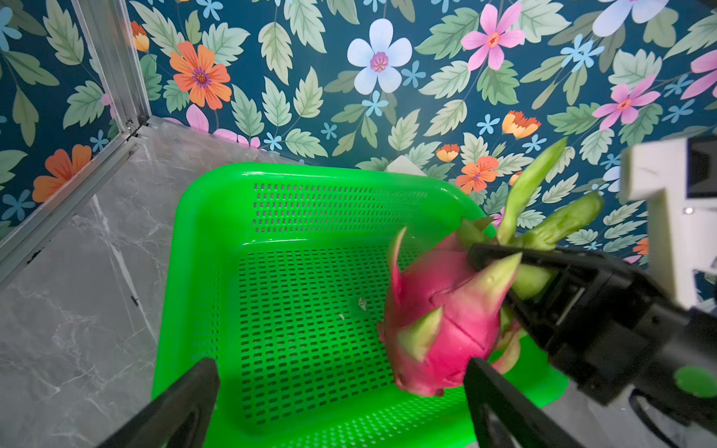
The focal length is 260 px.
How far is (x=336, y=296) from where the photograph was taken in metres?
0.324

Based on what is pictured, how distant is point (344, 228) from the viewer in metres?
0.372

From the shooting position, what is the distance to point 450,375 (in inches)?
7.50

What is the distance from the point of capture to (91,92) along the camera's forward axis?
0.339 m

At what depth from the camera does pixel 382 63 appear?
0.373 metres

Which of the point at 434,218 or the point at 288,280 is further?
the point at 434,218

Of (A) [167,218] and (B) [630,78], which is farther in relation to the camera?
(B) [630,78]

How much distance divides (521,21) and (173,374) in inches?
19.75

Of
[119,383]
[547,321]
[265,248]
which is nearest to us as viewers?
[547,321]

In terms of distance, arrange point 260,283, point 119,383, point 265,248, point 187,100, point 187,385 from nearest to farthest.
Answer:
point 187,385 → point 119,383 → point 260,283 → point 265,248 → point 187,100

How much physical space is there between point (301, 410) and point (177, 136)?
0.410 metres

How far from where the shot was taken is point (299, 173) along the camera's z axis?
293 mm

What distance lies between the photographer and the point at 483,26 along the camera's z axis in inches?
13.57

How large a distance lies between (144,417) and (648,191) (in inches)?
9.73

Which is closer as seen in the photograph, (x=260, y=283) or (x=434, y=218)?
(x=260, y=283)

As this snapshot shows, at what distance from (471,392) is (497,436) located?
0.50 inches

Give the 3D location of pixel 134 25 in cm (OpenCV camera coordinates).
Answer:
(-30.8, -25.6, 33.5)

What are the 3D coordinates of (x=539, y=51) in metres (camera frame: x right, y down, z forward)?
(0.248, -0.223, 0.366)

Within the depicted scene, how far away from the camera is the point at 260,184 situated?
276 millimetres

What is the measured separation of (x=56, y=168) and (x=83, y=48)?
0.151m

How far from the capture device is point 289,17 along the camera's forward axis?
332mm

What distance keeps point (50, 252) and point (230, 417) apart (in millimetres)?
240

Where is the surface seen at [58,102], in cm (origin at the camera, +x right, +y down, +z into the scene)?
(-37.6, -14.3, 30.0)
